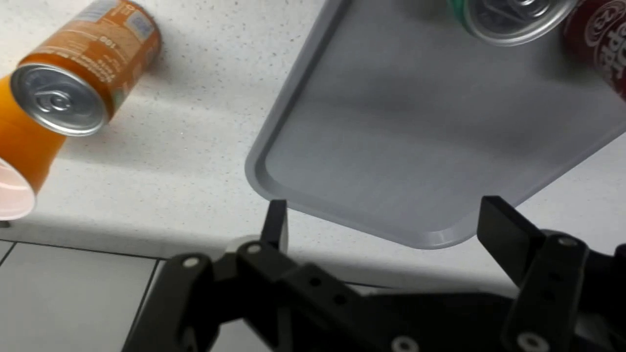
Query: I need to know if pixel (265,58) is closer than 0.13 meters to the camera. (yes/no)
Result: No.
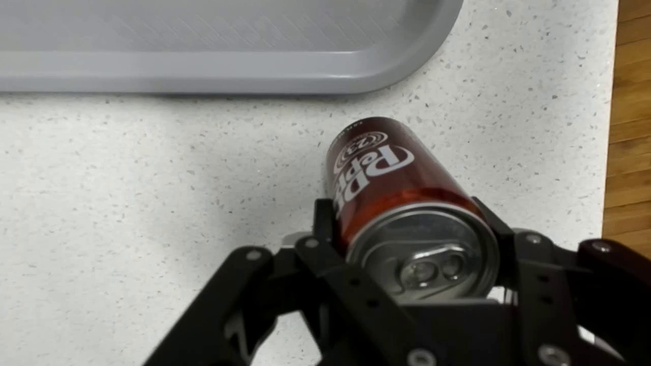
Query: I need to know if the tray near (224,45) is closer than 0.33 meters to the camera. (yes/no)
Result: Yes.
